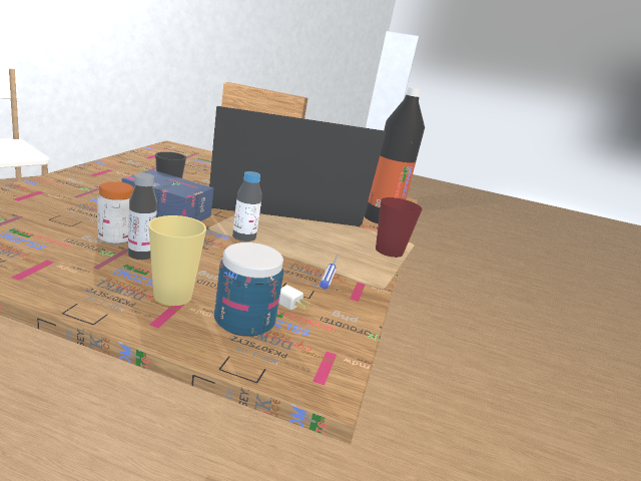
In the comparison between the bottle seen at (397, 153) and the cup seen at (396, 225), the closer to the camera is the cup.
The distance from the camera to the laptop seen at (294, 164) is 1038 millimetres.
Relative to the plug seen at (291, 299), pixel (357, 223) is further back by 396 millimetres.
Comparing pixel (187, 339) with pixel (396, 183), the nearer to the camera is pixel (187, 339).
